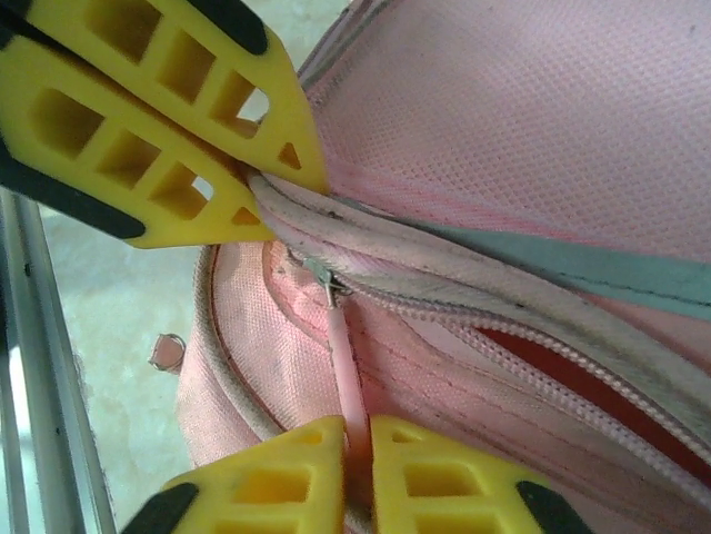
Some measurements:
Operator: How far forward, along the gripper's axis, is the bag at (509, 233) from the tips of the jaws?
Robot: 2.0 cm.
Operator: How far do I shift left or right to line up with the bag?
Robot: Estimate: 3.3 cm to the right.
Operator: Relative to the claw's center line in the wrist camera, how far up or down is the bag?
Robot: Looks like 3.9 cm up.
